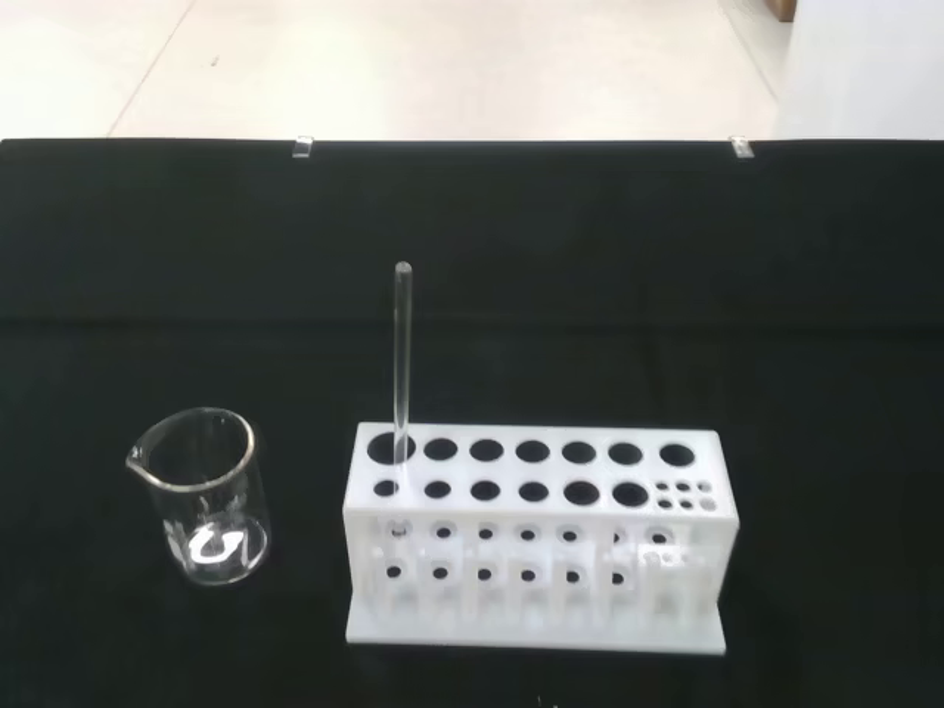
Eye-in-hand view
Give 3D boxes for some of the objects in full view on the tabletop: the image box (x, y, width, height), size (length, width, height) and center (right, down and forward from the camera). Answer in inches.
1. glass beaker: [125, 407, 145, 179], [2.7, 2.7, 3.8], [-6.6, 3.6, 22.7] in

